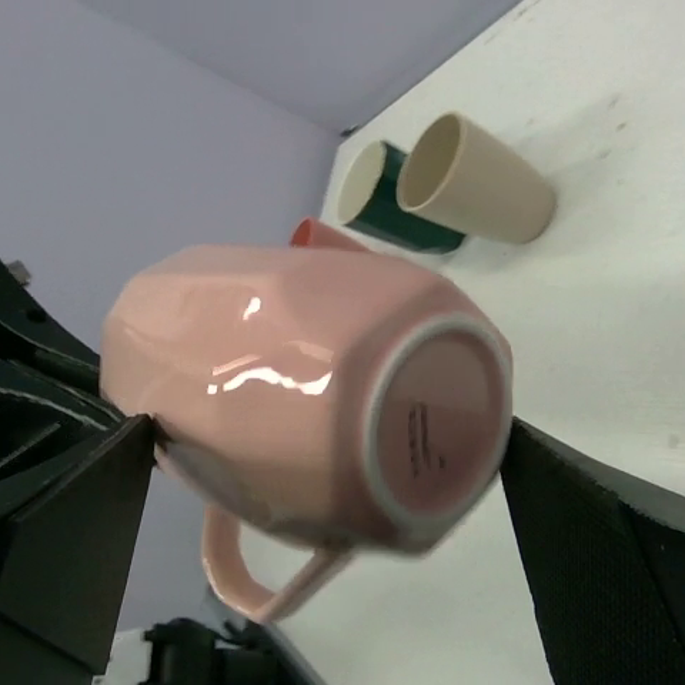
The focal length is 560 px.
### Turn the image a quarter turn counterclockwise. Which of the pink cup at (324, 388) or the dark green cup at (368, 210) would then be further left?
(A) the pink cup
(B) the dark green cup
B

### In a nearest-first ordering of the pink cup at (324, 388) and the dark green cup at (368, 210) by distance from the camera, would placing the dark green cup at (368, 210) first be correct or wrong?
(A) correct
(B) wrong
B

### A robot must reject the incorrect claim about distance to the camera. Which does it reject: the pink cup at (324, 388) is nearer or the dark green cup at (368, 210) is nearer?
(A) the dark green cup is nearer
(B) the pink cup is nearer
A

